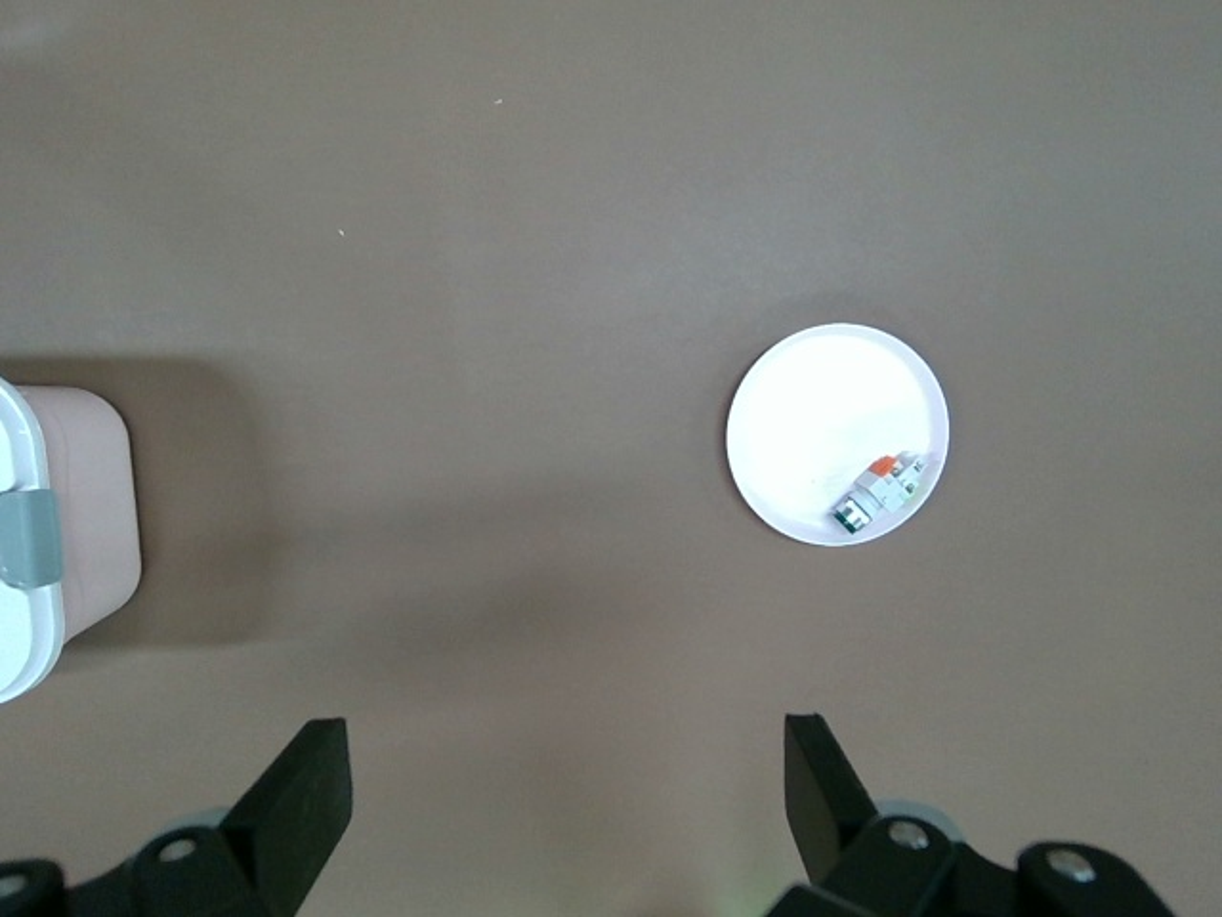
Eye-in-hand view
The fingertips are 47.0 centimetres off the table.
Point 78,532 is 10.2 centimetres above the table.
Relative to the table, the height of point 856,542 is 1.9 centimetres.
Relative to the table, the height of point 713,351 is 0.0 centimetres.
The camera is 62.4 centimetres above the table.
